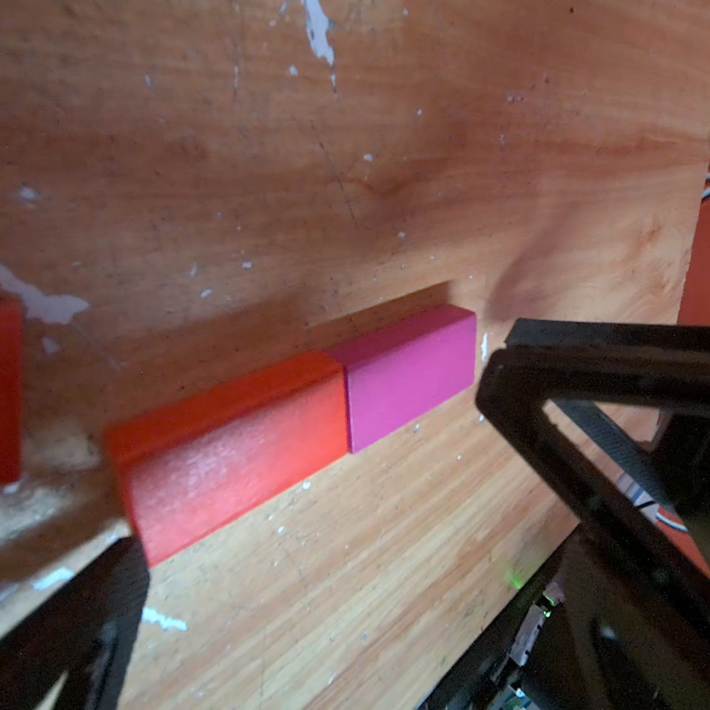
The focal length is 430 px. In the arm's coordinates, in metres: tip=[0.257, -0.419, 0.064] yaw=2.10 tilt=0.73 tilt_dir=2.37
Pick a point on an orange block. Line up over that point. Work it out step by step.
Orange block: at (206, 456)
Where the gripper would land: (285, 493)
Offset right in the image ≈ -0.020 m
Offset up in the image ≈ 0.020 m
Image right, in the arm's axes = (cos(yaw), sin(yaw)) = (cos(2.10), sin(2.10)) = (-0.505, 0.863)
Image up, in the arm's axes = (-sin(yaw), cos(yaw)) = (-0.863, -0.505)
Move = offset right * image right + offset up * image up = -0.020 * (-0.505, 0.863) + 0.020 * (-0.863, -0.505) = (-0.007, -0.027) m
New position = tip + move = (0.257, -0.419) + (-0.007, -0.027) = (0.250, -0.446) m
Distance to move = sqrt((-0.007)^2 + (-0.027)^2) = 0.028 m
Lined up before moving (within 0.02 m)? 0.028 >= 0.02, so no
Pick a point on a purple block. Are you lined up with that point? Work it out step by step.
Purple block: at (410, 363)
Where the gripper would land: (285, 493)
Offset right in the image ≈ 0.046 m
Offset up in the image ≈ 0.024 m
Image right, in the arm's axes = (cos(yaw), sin(yaw)) = (cos(2.10), sin(2.10)) = (-0.505, 0.863)
Image up, in the arm's axes = (-sin(yaw), cos(yaw)) = (-0.863, -0.505)
Move = offset right * image right + offset up * image up = 0.046 * (-0.505, 0.863) + 0.024 * (-0.863, -0.505) = (-0.044, 0.028) m
New position = tip + move = (0.257, -0.419) + (-0.044, 0.028) = (0.213, -0.391) m
Distance to move = sqrt((-0.044)^2 + 0.028^2) = 0.052 m
Lined up (within 0.02 m)? 0.052 >= 0.02, so no
